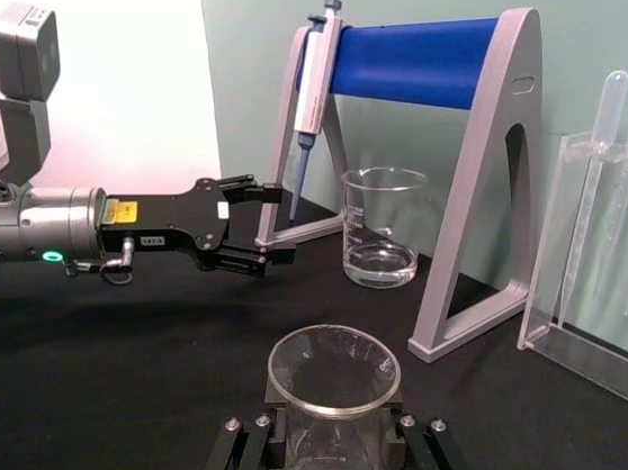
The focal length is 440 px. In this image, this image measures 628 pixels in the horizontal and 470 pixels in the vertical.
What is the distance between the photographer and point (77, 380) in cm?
35.7

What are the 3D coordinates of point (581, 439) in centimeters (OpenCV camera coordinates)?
(18.4, 14.1, 29.9)

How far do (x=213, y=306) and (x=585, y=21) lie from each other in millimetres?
421

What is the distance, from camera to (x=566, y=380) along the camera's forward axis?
13.88 inches

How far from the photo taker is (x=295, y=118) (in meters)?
0.53

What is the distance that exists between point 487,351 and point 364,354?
0.881ft

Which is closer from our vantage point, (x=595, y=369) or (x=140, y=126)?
(x=595, y=369)

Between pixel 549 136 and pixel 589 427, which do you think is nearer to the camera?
pixel 589 427

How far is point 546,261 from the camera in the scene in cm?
36.8

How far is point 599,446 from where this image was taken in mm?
293

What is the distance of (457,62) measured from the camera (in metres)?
0.36

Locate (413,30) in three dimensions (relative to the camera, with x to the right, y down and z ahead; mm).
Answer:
(88, -181, 395)

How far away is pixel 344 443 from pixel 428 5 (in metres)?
0.48

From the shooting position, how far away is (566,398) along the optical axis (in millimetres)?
334

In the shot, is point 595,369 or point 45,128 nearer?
point 45,128

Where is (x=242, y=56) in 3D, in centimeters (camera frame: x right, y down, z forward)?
(-13.6, -34.0, 85.0)

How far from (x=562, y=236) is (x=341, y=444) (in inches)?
12.03

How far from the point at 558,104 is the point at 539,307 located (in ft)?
0.60

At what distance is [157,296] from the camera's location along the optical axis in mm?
479

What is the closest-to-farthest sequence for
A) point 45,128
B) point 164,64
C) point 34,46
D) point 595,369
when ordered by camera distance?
1. point 34,46
2. point 45,128
3. point 595,369
4. point 164,64

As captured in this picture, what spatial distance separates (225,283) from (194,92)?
622mm

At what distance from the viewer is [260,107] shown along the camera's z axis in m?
0.84

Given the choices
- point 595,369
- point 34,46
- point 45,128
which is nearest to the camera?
point 34,46
